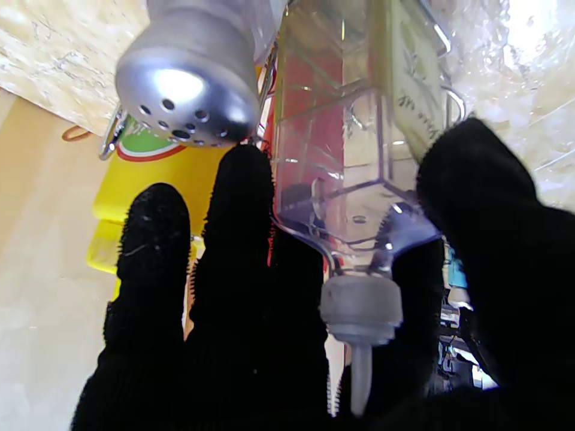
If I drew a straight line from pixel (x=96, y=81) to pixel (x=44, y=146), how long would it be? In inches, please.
4.2in
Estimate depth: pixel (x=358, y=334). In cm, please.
7.9cm
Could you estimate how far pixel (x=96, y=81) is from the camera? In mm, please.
259mm
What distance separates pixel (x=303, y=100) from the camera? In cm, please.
9.9cm
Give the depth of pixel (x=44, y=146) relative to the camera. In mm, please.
314mm
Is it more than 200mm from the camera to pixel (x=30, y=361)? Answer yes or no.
yes
